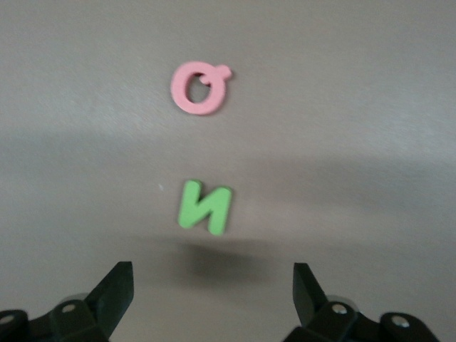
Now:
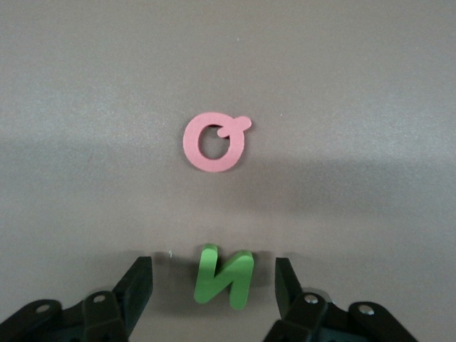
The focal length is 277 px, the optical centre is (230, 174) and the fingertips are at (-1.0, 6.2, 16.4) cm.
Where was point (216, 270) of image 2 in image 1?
[198, 200]
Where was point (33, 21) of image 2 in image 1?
out of view
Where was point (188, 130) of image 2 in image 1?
[175, 77]
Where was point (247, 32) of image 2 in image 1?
out of view
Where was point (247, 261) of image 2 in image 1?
[224, 192]
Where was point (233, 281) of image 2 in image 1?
[212, 210]
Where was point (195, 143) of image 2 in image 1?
[181, 89]
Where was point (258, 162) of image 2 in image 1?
[239, 108]
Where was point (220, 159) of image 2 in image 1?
[203, 103]
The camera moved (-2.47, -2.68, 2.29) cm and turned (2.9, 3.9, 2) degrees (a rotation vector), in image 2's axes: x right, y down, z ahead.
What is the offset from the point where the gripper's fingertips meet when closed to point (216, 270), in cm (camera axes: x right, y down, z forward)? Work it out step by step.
Match in image 1: (198, 200)
Lens distortion: small
Corrected for the turn = (198, 200) rotated by (-2.9, -3.9, -2) degrees = (180, 216)
Disparity in y = 216 − 270 = -54 px
Pixels from centre = 216 − 174 = 42 px
Depth = (focal length × move down − pixels from centre × move ahead) / disparity = (277 × (-2.68) − 42 × 2.29) / (-54) = (-742.36 − 96.18) / (-54) = -838.54 / (-54) = 15.5 cm
Right of the camera = (x − centre x) × depth / focal length = (216 − 230) × 15.5 / 277 = -0.8 cm
Down from the camera = (y − centre y) × depth / focal length = (270 − 174) × 15.5 / 277 = 5.4 cm
Offset = (right, down, depth) − fingertips = (-0.8, 5.4, 15.5) − (-1.0, 6.2, 16.4) = (0.2, -0.8, -0.9) cm
Between the fingers? yes
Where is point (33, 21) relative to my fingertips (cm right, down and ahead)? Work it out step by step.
Match in image 1: out of view, so can't triangulate
Estimated depth ≈ 15.0 cm
Right of the camera ≈ -10.8 cm
Down from the camera ≈ -8.4 cm
Offset = (right, down, depth) − fingertips = (-10.8, -8.4, 15.0) − (-1.0, 6.2, 16.4) = (-9.8, -14.6, -1.4) cm
Between the fingers? no
